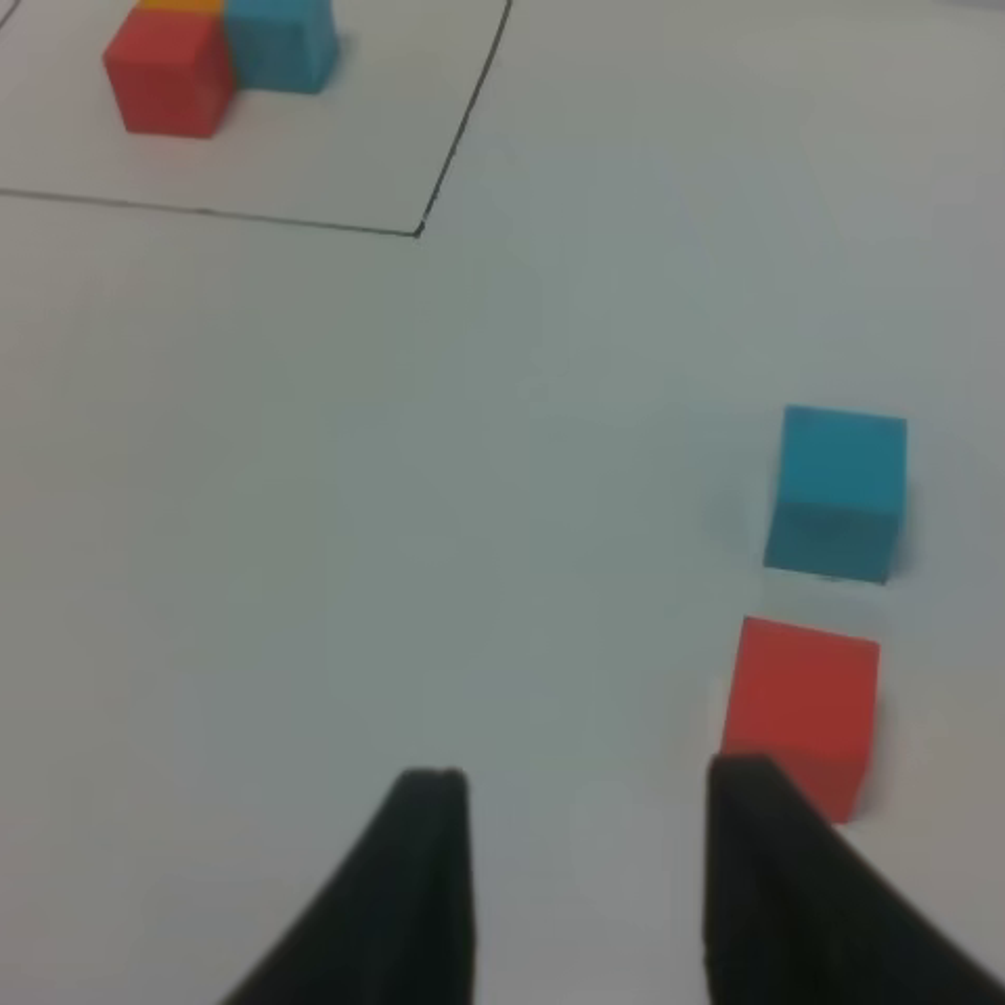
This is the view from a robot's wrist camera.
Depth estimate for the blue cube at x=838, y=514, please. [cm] 40.1 centimetres, roughly.
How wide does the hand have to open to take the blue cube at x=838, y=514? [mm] About 40 millimetres, judging by the image.
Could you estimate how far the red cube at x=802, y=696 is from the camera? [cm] About 35.4 centimetres.
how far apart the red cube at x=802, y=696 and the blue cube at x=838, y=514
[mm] 73 millimetres
